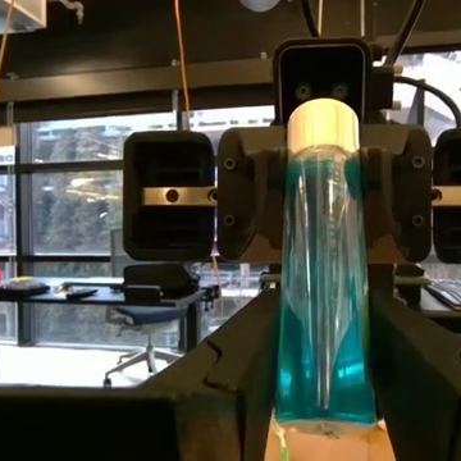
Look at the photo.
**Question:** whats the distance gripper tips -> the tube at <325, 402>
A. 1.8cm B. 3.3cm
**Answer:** B

